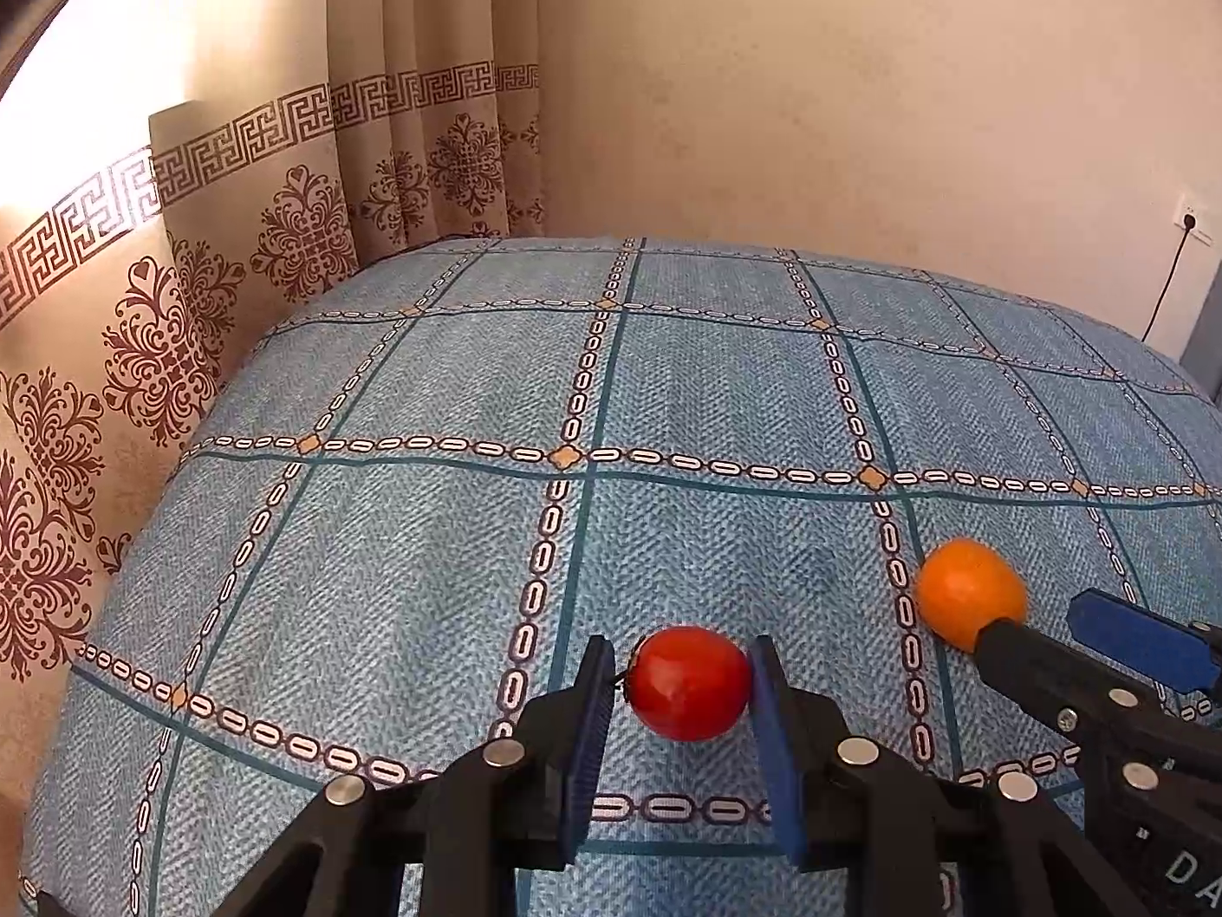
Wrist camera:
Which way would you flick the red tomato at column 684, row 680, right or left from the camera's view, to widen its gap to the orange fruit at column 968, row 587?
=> left
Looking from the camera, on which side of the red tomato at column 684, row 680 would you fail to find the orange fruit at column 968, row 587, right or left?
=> left
